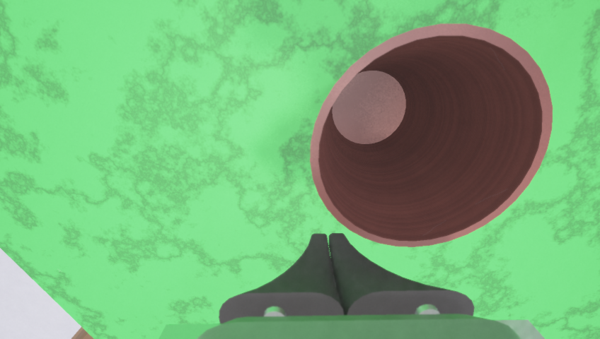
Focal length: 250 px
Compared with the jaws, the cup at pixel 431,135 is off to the right.
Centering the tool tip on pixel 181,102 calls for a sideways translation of 3.8 inches to the left.
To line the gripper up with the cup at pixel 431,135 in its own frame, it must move 1.3 inches up.
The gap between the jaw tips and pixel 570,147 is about 7.9 inches.
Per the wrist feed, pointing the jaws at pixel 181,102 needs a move up.
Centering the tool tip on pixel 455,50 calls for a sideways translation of 1.6 inches to the right.
